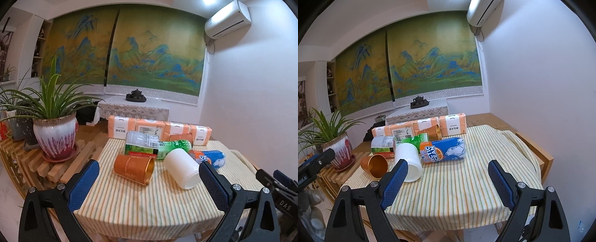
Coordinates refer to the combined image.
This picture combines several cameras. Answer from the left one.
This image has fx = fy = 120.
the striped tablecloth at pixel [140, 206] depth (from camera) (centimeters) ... 20.0
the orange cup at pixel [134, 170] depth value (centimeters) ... 24.4
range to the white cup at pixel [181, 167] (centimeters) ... 26.0
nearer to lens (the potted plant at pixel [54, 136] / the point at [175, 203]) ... point at [175, 203]
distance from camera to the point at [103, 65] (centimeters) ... 161.7
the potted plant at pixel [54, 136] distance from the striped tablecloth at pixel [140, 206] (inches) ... 10.9
